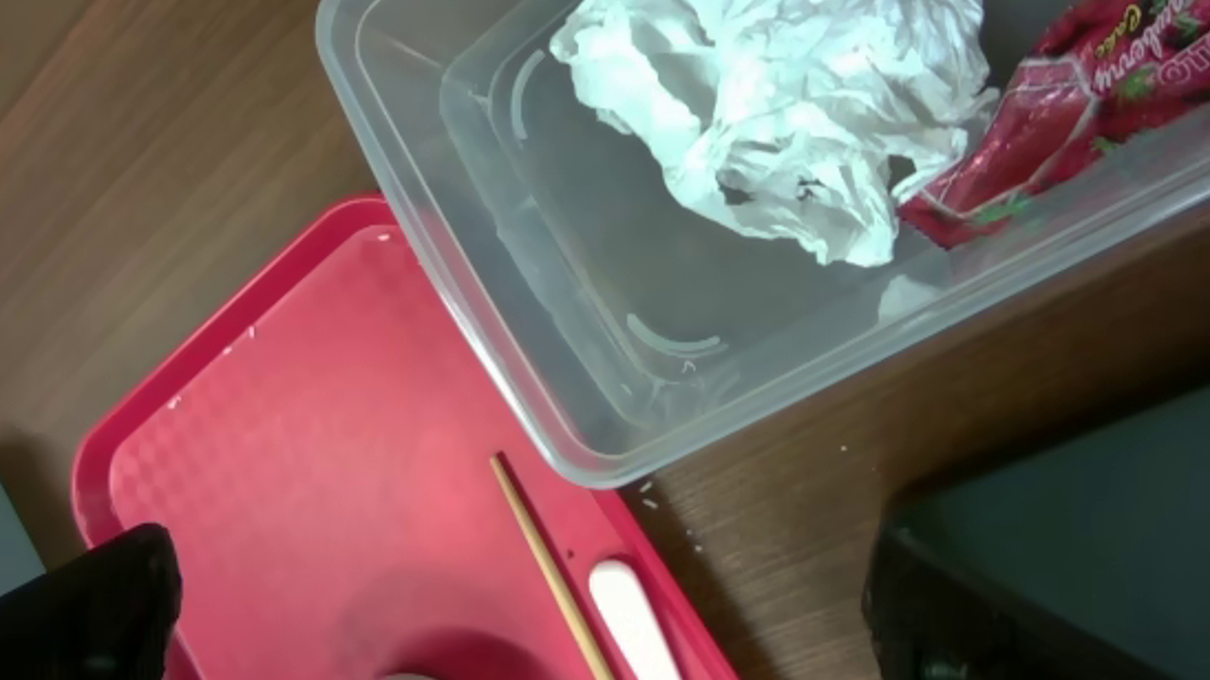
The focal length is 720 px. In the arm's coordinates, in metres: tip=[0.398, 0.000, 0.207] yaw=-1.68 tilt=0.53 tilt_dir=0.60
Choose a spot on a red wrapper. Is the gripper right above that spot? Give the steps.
Red wrapper: pixel (1129, 65)
Going straight down, the gripper lands at: (706, 368)
Error right in the picture ~ 0.133 m
Error up in the picture ~ 0.107 m
Picture right, in the arm's axes = (cos(yaw), sin(yaw)) = (cos(-1.68), sin(-1.68)) = (-0.109, -0.994)
Picture up, in the arm's axes = (-sin(yaw), cos(yaw)) = (0.994, -0.109)
Move = error right * picture right + error up * picture up = 0.133 * (-0.109, -0.994) + 0.107 * (0.994, -0.109) = (0.092, -0.144) m
Target = tip + move = (0.398, 0.000) + (0.092, -0.144) = (0.490, -0.144) m
Distance to move = sqrt(0.092**2 + (-0.144)**2) = 0.171 m
Lined up (within 0.02 m)? 0.171 >= 0.02, so no
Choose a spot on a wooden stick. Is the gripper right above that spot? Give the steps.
Wooden stick: pixel (568, 608)
Going straight down, the gripper lands at: (706, 368)
Error right in the picture ~ -0.058 m
Error up in the picture ~ -0.112 m
Picture right, in the arm's axes = (cos(yaw), sin(yaw)) = (cos(-1.68), sin(-1.68)) = (-0.109, -0.994)
Picture up, in the arm's axes = (-sin(yaw), cos(yaw)) = (0.994, -0.109)
Move = error right * picture right + error up * picture up = -0.058 * (-0.109, -0.994) + (-0.112) * (0.994, -0.109) = (-0.105, 0.070) m
Target = tip + move = (0.398, 0.000) + (-0.105, 0.070) = (0.293, 0.070) m
Distance to move = sqrt((-0.105)**2 + 0.070**2) = 0.126 m
Lined up (within 0.02 m)? 0.126 >= 0.02, so no
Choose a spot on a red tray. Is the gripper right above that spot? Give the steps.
Red tray: pixel (299, 444)
Going straight down, the gripper lands at: (706, 368)
Error right in the picture ~ -0.208 m
Error up in the picture ~ -0.052 m
Picture right, in the arm's axes = (cos(yaw), sin(yaw)) = (cos(-1.68), sin(-1.68)) = (-0.109, -0.994)
Picture up, in the arm's axes = (-sin(yaw), cos(yaw)) = (0.994, -0.109)
Move = error right * picture right + error up * picture up = -0.208 * (-0.109, -0.994) + (-0.052) * (0.994, -0.109) = (-0.029, 0.212) m
Target = tip + move = (0.398, 0.000) + (-0.029, 0.212) = (0.369, 0.212) m
Distance to move = sqrt((-0.029)**2 + 0.212**2) = 0.214 m
Lined up (within 0.02 m)? 0.214 >= 0.02, so no
